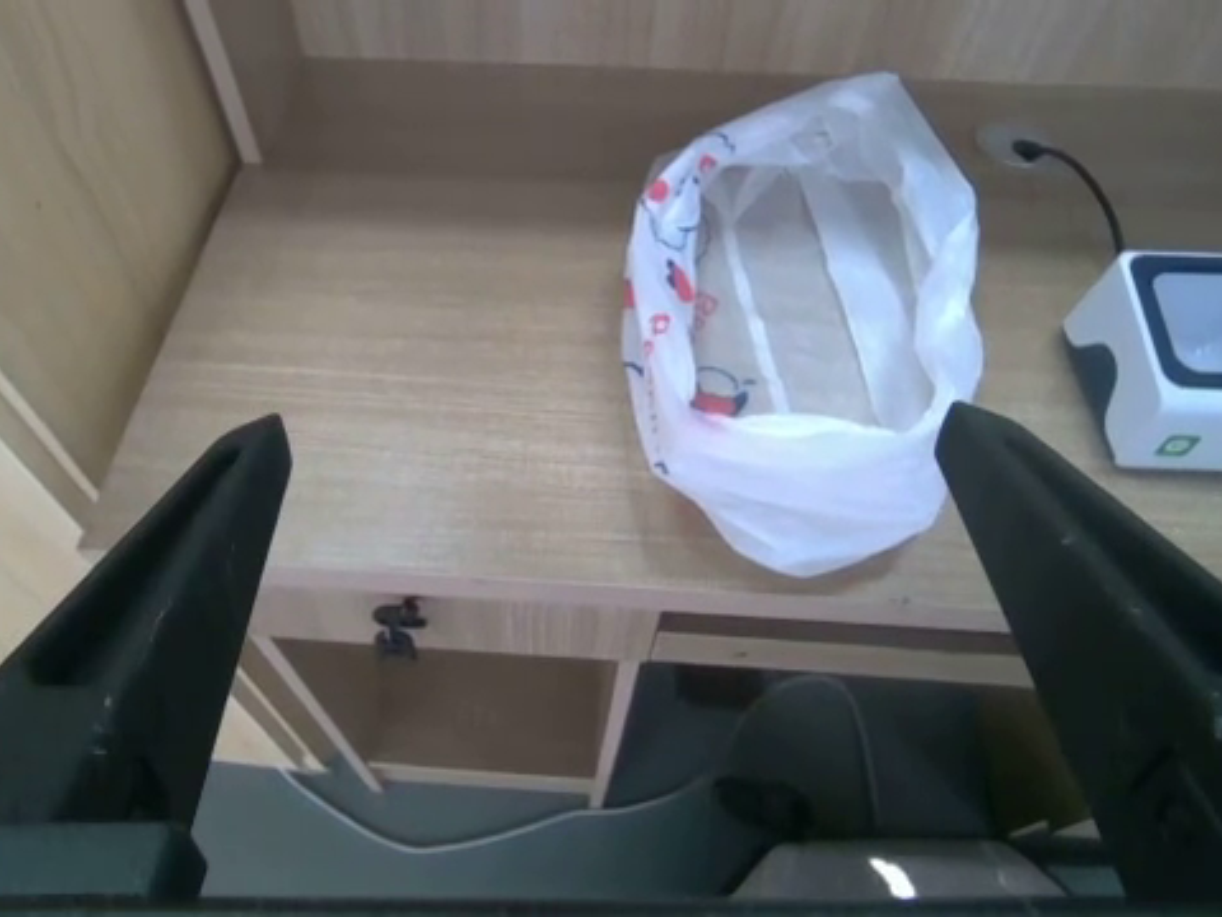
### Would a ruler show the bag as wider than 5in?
yes

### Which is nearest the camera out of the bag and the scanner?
the scanner

